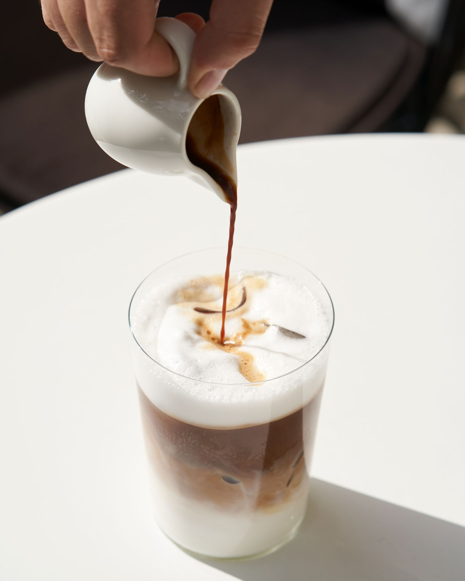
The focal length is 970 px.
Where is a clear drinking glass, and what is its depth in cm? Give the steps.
Pixel: (222, 452)
Opposite edges: (229, 559), (233, 250)
Size in the image = √((233 - 229)² + (559 - 250)²) = 309 px
Real size ≈ 12.9 cm
Depth = focal length · real size / size in the image = 970 · 12.9 / 309 = 40.5 cm
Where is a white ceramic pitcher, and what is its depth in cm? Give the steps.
Pixel: (156, 114)
Opposite edges: (95, 72), (236, 176)
Size in the image = √((236 - 95)² + (176 - 72)²) = 175 px
Real size ≈ 6.7 cm
Depth = focal length · real size / size in the image = 970 · 6.7 / 175 = 37.1 cm
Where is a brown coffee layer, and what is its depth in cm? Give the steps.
Pixel: (232, 457)
Opposite edges: (148, 454), (309, 461)
Size in the image = √((309 - 148)² + (461 - 454)²) = 161 px
Real size ≈ 6.6 cm
Depth = focal length · real size / size in the image = 970 · 6.6 / 161 = 39.8 cm
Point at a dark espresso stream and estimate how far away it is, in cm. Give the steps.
Pixel: (215, 166)
Opposite edges: (206, 100), (224, 342)
Size in the image = √((224 - 206)² + (342 - 100)²) = 243 px
Real size ≈ 10.2 cm
Depth = focal length · real size / size in the image = 970 · 10.2 / 243 = 40.7 cm
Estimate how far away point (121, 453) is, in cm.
46.9
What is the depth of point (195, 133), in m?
0.405
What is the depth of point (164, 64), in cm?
35.8
